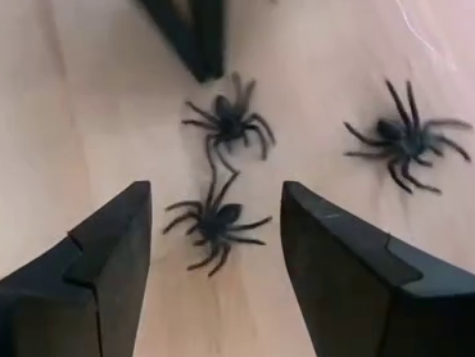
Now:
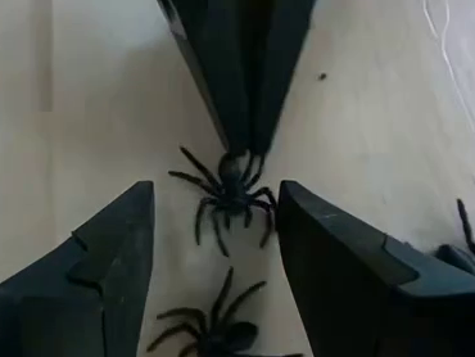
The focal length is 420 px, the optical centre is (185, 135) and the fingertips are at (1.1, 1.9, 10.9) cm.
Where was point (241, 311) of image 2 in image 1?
[227, 196]
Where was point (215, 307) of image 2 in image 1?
[208, 198]
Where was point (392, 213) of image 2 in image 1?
[341, 106]
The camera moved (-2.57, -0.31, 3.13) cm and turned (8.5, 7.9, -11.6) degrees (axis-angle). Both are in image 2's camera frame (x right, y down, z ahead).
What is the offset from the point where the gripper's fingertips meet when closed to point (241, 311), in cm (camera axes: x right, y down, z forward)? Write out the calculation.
Same point in image 1: (227, 196)
Lens distortion: small
With the camera's turn undone = (227, 196) rotated by (-8.5, -7.9, 11.6) degrees = (150, 263)
Disparity in x = 150 - 241 = -91 px
Pixels from centre = 150 - 185 = -35 px
Depth = (focal length × move right - pixels from centre × move ahead) / disparity = (420 × (-2.57) - (-35) × 3.13) / (-91) = (-1079.4 - (-109.55)) / (-91) = -969.85 / (-91) = 10.7 cm
Right of the camera = (x - centre x) × depth / focal length = (241 - 185) × 10.7 / 420 = 1.4 cm
Down from the camera = (y - centre y) × depth / focal length = (311 - 135) × 10.7 / 420 = 4.5 cm
From the fingertips = (right, down, depth) - fingertips = (1.4, 4.5, 10.7) - (1.1, 1.9, 10.9) = (0.3, 2.6, -0.2) cm
Between the fingers? no
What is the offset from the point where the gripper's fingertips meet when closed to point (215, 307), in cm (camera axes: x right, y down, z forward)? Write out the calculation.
Same point in image 1: (208, 198)
Lens distortion: small
With the camera's turn undone = (208, 198) rotated by (-8.5, -7.9, 11.6) degrees = (130, 261)
Disparity in x = 130 - 215 = -85 px
Pixels from centre = 130 - 185 = -55 px
Depth = (focal length × move right - pixels from centre × move ahead) / disparity = (420 × (-2.57) - (-55) × 3.13) / (-85) = (-1079.4 - (-172.15)) / (-85) = -907.25 / (-85) = 10.7 cm
Right of the camera = (x - centre x) × depth / focal length = (215 - 185) × 10.7 / 420 = 0.8 cm
Down from the camera = (y - centre y) × depth / focal length = (307 - 135) × 10.7 / 420 = 4.4 cm
From the fingertips = (right, down, depth) - fingertips = (0.8, 4.4, 10.7) - (1.1, 1.9, 10.9) = (-0.3, 2.5, -0.2) cm
Between the fingers? no
